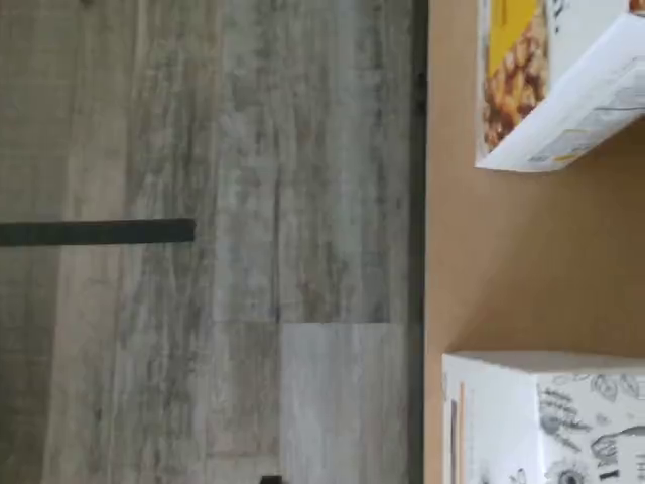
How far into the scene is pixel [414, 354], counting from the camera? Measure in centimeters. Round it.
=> Roughly 46 cm from the viewpoint.
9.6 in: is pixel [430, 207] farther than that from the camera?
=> Yes
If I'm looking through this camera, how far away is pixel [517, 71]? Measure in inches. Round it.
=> Estimated at 12 in.
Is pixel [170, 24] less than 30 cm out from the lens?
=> No
